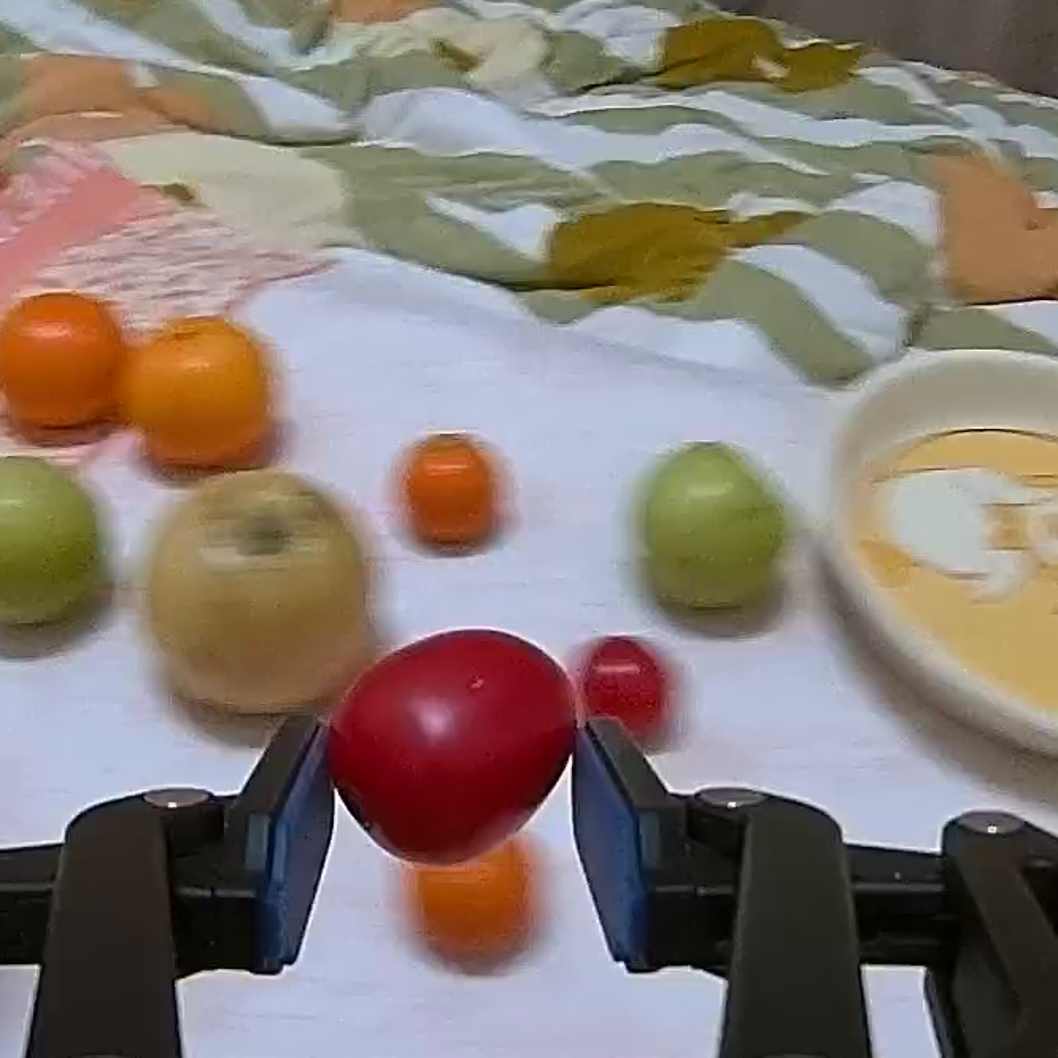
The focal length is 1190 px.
<question>0.08 metres wide hole, the glossy red tomato near column 448, row 737 pass or not
Return a boolean.</question>
<answer>true</answer>
<question>The glossy red tomato near column 448, row 737 or the green apple near column 714, row 529: which one is farther away from the camera?</question>
<answer>the green apple</answer>
<question>How wide does the hand have to open to take the green apple near column 714, row 529?</question>
<answer>~0.047 metres</answer>
<question>Where along the depth axis is the smooth red tomato near column 626, row 680, counting from the camera?</question>
<answer>~0.334 metres</answer>
